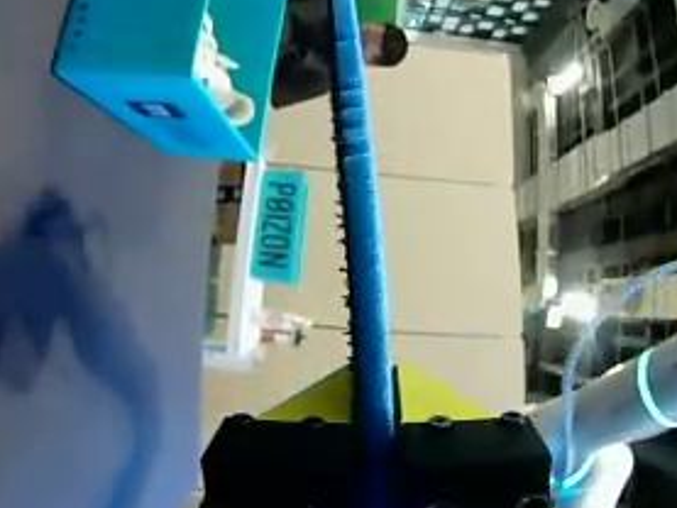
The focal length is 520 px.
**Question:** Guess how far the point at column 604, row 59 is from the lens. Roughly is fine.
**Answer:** 676 centimetres.

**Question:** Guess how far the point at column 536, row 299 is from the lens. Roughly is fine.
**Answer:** 764 centimetres.

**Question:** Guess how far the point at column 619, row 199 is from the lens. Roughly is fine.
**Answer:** 659 centimetres.

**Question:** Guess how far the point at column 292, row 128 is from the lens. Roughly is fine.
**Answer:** 252 centimetres.

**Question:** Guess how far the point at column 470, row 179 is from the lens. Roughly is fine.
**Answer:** 253 centimetres.

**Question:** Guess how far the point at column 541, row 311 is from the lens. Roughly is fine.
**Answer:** 751 centimetres.

